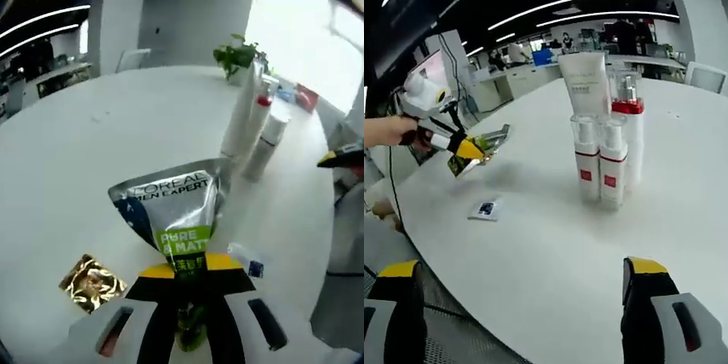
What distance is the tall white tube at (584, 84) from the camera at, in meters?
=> I'd say 0.198 m.
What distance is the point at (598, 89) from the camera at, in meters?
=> I'd say 0.194 m.
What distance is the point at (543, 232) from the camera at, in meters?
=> I'd say 0.233 m.
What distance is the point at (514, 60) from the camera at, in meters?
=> I'd say 3.918 m.
